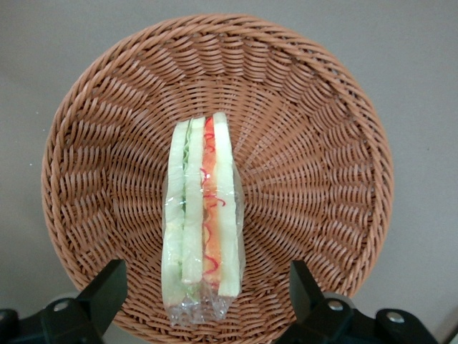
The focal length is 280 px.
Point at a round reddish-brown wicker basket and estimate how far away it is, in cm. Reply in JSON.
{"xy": [315, 180], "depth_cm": 26.8}
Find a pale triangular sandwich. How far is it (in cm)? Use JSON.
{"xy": [201, 230], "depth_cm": 18.0}
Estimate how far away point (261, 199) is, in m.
0.270
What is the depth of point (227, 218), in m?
0.185
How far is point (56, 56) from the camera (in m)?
0.266
